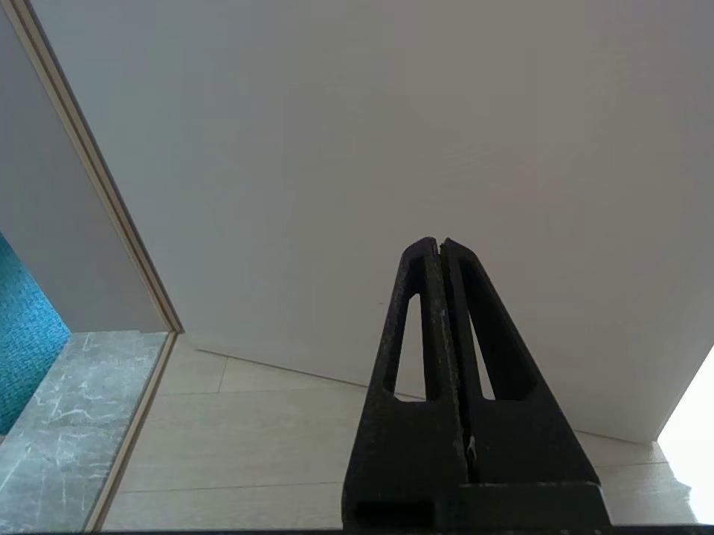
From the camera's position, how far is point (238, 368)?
3.420 ft

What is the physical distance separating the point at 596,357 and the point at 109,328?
39.80 inches

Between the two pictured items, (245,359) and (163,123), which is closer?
(163,123)

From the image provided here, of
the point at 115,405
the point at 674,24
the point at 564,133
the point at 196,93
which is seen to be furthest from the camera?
the point at 115,405

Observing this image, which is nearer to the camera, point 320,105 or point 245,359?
point 320,105

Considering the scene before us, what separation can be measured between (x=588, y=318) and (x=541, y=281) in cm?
9.6

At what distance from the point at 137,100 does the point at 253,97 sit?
7.28 inches

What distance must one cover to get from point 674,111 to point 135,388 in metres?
1.023

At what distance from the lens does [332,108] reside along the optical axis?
2.032ft

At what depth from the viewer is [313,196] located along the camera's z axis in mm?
717

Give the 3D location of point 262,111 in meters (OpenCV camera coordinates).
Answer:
(-0.123, -0.207, 0.656)

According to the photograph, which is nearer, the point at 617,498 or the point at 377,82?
the point at 377,82

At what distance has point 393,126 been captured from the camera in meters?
0.605

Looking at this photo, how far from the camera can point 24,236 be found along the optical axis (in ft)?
3.191

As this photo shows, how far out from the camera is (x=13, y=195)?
909 mm

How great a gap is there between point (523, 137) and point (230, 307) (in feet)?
2.087

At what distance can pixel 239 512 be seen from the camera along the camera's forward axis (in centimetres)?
81.3

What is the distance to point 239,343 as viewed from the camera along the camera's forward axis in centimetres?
102.8

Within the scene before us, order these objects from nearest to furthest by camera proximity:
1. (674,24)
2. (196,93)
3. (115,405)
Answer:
(674,24), (196,93), (115,405)

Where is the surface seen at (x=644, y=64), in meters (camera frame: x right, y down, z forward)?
(0.290, -0.205, 0.467)

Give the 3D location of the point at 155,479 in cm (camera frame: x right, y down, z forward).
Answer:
(-35.0, 37.3, 87.1)

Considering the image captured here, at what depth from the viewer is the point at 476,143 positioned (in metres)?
0.582

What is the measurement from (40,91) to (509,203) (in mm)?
707
